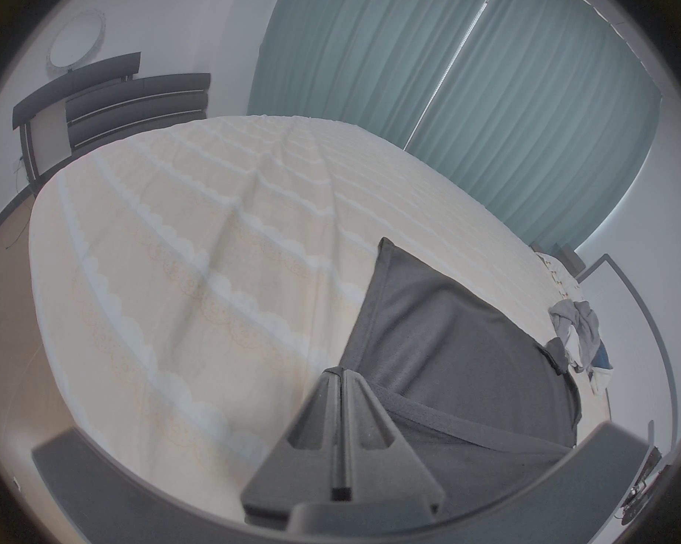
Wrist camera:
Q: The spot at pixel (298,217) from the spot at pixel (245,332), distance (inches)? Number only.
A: 5.8
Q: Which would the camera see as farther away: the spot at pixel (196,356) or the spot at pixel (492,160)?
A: spot at pixel (492,160)
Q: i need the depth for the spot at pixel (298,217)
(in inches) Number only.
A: 8.7
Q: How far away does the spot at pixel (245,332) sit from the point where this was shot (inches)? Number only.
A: 4.8
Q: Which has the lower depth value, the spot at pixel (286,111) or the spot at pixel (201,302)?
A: spot at pixel (201,302)
